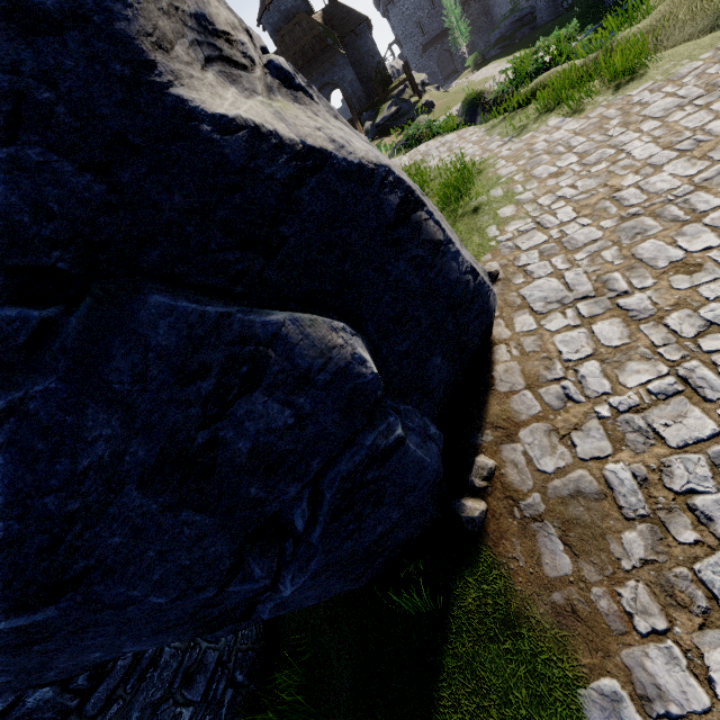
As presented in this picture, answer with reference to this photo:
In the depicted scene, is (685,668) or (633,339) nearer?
(685,668)

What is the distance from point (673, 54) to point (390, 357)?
7.89 m

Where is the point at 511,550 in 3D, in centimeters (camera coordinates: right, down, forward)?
(120, 151, 286)

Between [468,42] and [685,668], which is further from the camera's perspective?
[468,42]

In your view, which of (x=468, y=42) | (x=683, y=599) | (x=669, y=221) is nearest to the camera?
(x=683, y=599)

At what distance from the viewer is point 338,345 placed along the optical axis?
2006mm

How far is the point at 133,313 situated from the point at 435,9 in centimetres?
8009

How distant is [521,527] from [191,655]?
4.51 meters

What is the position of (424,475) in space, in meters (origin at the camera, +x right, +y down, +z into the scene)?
(0.48, 0.85, 2.65)

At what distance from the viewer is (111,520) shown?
153cm

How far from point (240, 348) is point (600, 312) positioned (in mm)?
3517

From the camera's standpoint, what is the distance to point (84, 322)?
1.46 m

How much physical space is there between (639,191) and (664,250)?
1181mm

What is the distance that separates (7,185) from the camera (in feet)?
4.23

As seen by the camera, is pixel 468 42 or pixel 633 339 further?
pixel 468 42

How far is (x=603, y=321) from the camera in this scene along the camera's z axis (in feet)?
11.5

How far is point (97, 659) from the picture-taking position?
2.83 m

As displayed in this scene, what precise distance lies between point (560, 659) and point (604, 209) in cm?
468

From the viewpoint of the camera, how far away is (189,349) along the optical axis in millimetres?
1647

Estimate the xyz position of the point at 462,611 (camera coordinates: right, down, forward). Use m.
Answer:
(0.82, 2.00, 2.86)

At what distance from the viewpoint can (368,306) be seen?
92.0 inches

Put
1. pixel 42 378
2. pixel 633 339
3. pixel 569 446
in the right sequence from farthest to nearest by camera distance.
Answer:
1. pixel 633 339
2. pixel 569 446
3. pixel 42 378

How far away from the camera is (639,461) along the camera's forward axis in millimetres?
2742
